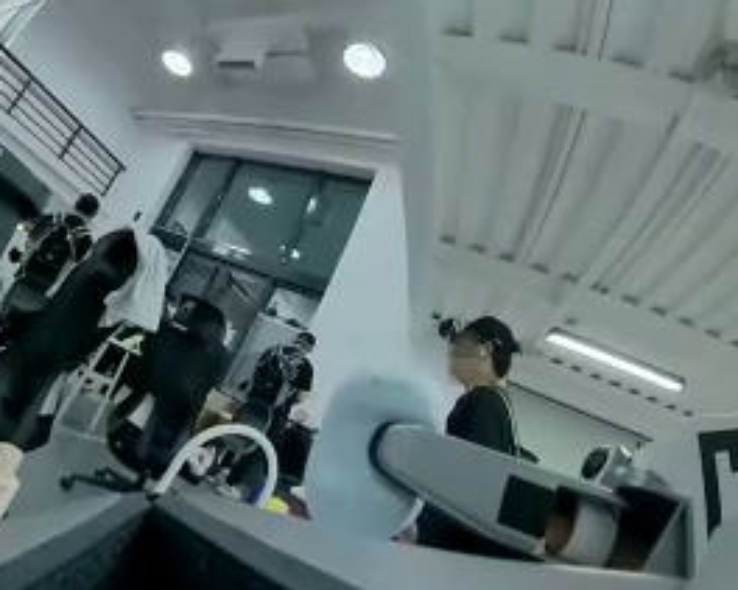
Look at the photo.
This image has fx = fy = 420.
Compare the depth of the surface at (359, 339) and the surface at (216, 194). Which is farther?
surface at (216, 194)
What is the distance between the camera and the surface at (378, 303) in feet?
17.6
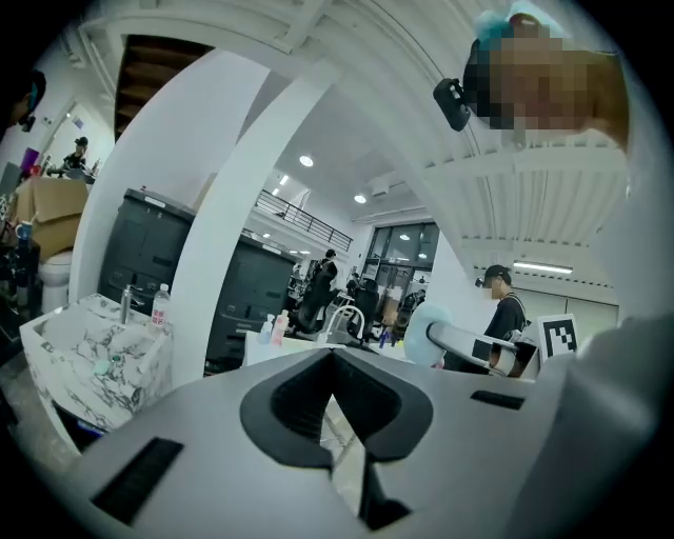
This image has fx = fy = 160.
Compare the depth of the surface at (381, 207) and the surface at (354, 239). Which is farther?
surface at (354, 239)
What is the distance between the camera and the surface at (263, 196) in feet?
18.8
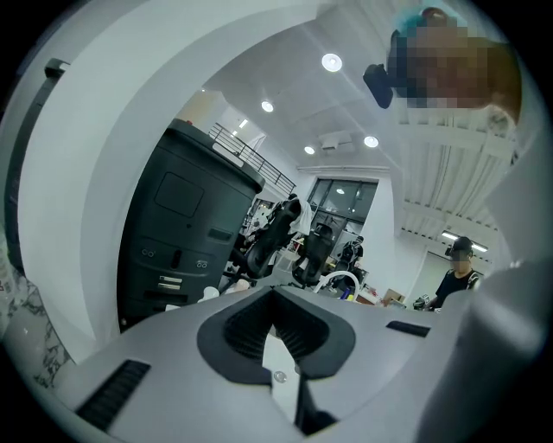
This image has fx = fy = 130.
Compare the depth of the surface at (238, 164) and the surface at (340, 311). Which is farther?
surface at (238, 164)
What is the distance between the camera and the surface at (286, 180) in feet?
22.5
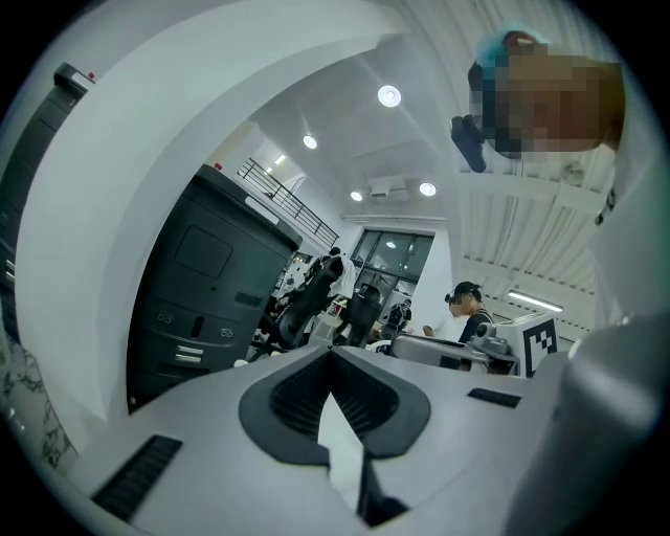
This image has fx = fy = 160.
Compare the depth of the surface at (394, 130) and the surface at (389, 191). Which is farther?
surface at (389, 191)
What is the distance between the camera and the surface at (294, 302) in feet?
3.7
